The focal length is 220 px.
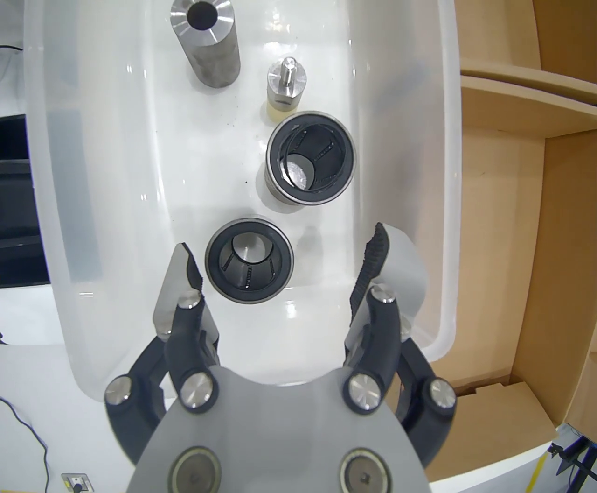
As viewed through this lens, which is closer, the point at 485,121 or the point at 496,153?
the point at 485,121

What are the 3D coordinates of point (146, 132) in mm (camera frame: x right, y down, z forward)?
(-116, -84, 174)

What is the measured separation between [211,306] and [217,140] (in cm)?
14.4

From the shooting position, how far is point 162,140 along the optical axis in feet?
0.582

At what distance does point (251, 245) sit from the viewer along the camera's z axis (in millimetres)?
199

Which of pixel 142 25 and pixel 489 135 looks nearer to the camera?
pixel 142 25

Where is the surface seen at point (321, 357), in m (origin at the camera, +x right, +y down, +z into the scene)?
(0.030, 0.124, 0.226)

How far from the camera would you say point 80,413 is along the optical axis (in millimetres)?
320

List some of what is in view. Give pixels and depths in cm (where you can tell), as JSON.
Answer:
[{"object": "plastic bin", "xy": [45, 187], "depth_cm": 8.9}, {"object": "threaded fitting", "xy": [285, 82], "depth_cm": 13.5}, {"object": "smaller linear bearing", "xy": [249, 266]}, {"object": "steel sleeve", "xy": [208, 41], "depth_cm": 12.7}, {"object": "larger linear bearing", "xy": [308, 159]}]

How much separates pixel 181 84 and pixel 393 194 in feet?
0.608

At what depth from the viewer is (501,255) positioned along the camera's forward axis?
228 mm

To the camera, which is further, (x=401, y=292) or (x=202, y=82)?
(x=202, y=82)

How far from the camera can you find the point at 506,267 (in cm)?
23.2

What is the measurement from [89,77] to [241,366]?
0.274 metres

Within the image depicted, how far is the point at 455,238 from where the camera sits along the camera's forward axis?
11.1 cm

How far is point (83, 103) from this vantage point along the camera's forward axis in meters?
0.158

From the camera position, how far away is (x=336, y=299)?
21.8 centimetres

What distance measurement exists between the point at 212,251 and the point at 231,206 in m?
0.072
